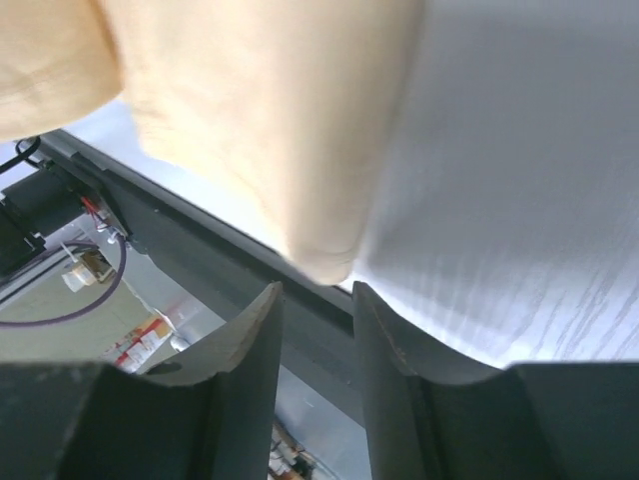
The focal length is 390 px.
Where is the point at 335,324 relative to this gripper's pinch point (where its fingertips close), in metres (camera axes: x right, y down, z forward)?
(0.009, 0.025, 0.058)

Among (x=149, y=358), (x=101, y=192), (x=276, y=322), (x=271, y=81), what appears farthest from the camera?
(x=149, y=358)

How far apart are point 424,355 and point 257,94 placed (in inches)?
3.25

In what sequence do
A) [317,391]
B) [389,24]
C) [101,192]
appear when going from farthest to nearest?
[101,192] → [317,391] → [389,24]

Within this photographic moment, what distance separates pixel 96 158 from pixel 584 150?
0.386 m

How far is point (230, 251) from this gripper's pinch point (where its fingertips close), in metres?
0.122

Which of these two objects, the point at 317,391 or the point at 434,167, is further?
the point at 317,391

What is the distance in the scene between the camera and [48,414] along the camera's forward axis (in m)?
0.032

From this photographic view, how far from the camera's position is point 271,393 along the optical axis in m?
0.114

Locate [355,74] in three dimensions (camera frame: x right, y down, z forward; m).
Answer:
(0.008, -0.037, 0.084)

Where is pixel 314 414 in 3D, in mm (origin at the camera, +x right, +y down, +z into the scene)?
(-7, 172, 396)

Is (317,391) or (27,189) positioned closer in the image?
(317,391)

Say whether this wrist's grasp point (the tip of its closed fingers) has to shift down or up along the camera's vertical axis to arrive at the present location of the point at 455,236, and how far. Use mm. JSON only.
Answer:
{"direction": "up", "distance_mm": 20}

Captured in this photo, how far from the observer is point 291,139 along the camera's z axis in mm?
110

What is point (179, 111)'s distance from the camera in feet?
0.485

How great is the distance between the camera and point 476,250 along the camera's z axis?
102mm

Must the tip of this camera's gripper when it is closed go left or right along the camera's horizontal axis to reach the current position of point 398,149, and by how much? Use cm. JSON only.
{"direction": "right", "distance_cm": 2.1}

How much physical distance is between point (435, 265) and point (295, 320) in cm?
14.3

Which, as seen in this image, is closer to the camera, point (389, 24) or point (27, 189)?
point (389, 24)

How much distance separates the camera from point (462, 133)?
83 mm

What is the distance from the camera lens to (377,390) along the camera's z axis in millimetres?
90

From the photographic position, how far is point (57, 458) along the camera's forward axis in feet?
0.099

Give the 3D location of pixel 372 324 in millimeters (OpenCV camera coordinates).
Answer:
(13, 20, 101)

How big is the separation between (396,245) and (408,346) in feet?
0.148

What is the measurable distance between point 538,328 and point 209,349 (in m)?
0.086

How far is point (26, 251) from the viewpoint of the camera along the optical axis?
387 millimetres

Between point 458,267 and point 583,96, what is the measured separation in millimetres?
56
